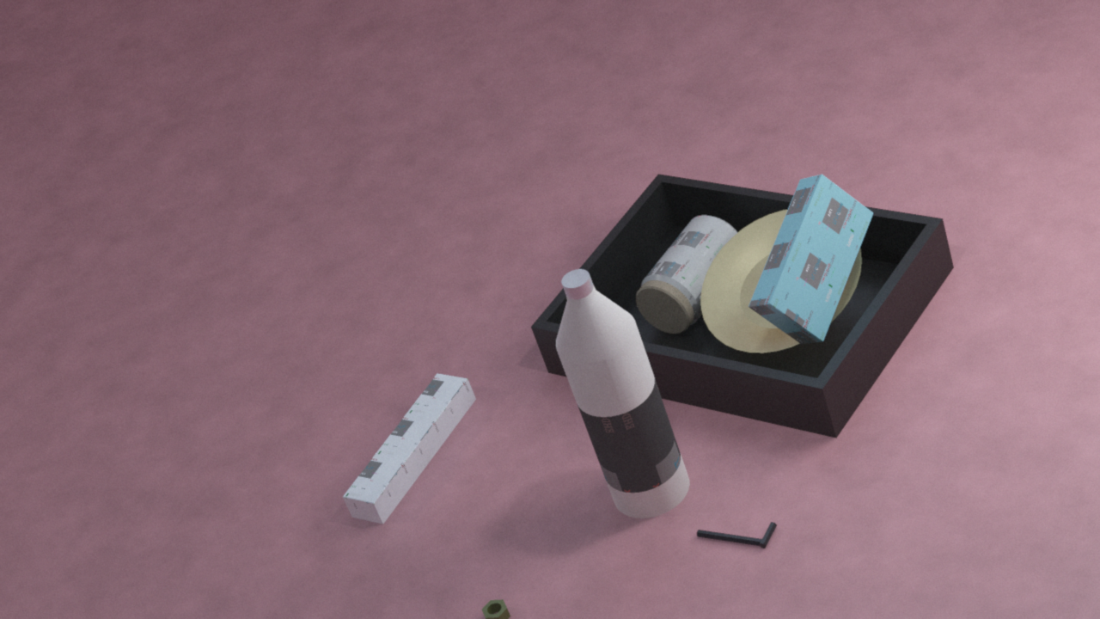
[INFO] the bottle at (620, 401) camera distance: 2.38 metres
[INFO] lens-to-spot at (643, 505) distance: 2.47 metres
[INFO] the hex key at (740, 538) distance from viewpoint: 2.40 metres
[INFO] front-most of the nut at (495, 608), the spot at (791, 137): the nut at (495, 608)
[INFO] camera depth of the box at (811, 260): 2.53 metres
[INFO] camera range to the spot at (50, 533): 2.76 metres
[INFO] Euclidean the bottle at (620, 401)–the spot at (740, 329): 0.30 metres
